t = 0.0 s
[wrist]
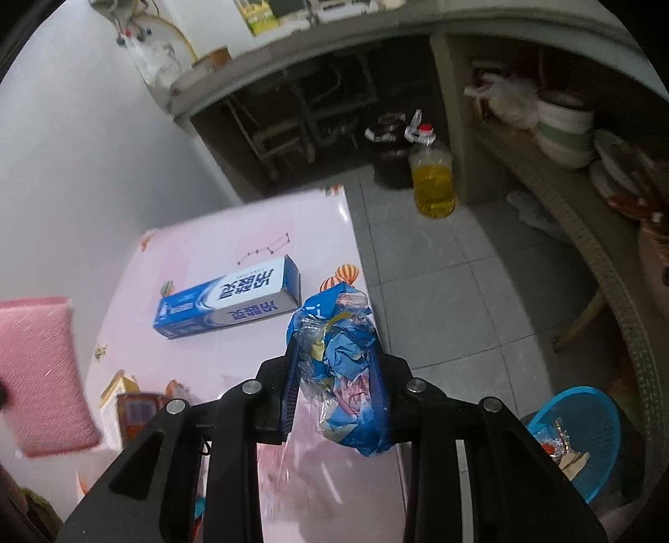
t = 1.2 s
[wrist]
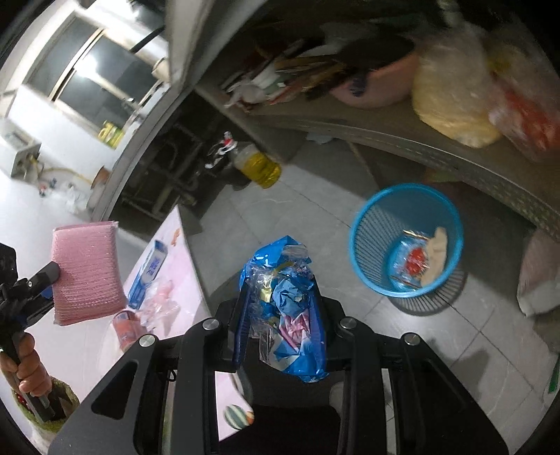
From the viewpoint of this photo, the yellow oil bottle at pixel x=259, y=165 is forty-four inches away.
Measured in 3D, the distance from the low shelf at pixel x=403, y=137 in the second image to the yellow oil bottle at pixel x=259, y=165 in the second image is thirty-five inches.
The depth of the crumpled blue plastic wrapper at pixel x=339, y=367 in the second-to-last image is four inches.
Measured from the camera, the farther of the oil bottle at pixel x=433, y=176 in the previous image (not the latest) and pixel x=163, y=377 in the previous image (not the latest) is the oil bottle at pixel x=433, y=176 in the previous image (not the latest).
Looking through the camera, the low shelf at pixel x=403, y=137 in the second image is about twelve inches away.
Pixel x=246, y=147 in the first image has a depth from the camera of fifty inches.
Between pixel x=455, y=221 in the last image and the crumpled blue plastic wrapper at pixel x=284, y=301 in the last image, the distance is sixteen inches.
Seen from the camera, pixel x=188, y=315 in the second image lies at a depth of eleven inches.
